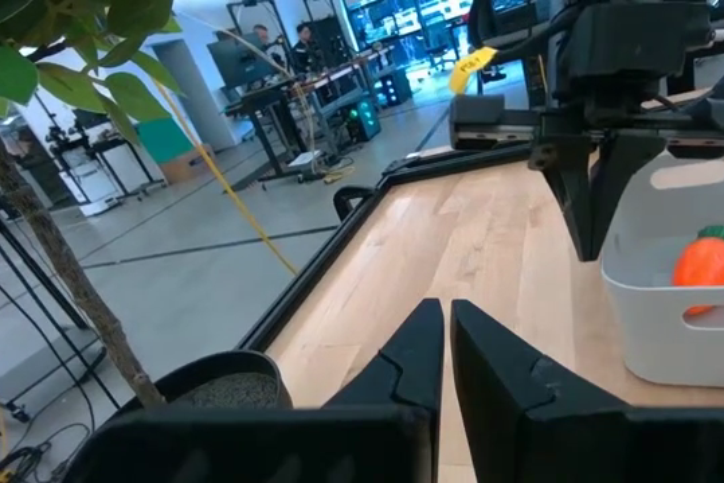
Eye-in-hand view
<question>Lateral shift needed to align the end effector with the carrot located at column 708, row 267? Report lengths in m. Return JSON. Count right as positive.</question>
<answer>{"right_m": 0.200}</answer>
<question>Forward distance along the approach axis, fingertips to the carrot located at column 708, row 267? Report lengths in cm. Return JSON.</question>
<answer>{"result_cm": 18.5}</answer>
